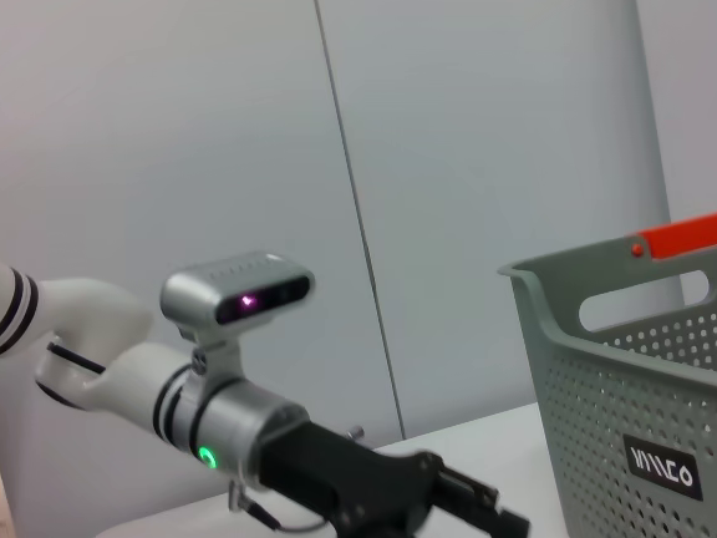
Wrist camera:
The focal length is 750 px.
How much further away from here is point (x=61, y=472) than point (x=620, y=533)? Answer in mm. 337 millimetres.
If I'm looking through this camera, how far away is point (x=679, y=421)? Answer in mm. 349 millimetres.
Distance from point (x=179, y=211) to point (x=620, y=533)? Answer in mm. 528 millimetres.
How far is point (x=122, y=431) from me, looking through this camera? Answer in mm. 777 millimetres.
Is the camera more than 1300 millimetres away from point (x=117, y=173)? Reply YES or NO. NO.
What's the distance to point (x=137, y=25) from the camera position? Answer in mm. 758 millimetres.
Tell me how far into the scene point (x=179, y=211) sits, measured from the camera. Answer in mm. 783 millimetres.
